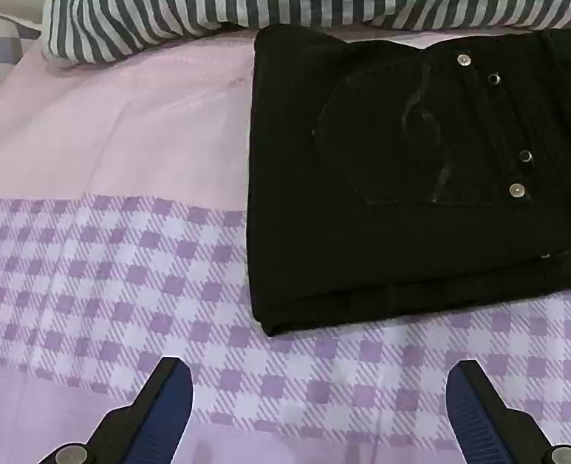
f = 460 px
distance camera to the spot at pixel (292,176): 265 millimeters
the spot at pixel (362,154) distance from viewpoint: 275 millimeters
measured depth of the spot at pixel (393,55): 308 millimeters
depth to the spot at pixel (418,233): 240 millimeters
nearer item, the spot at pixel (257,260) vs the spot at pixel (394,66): the spot at pixel (257,260)
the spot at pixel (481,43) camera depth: 292 millimeters
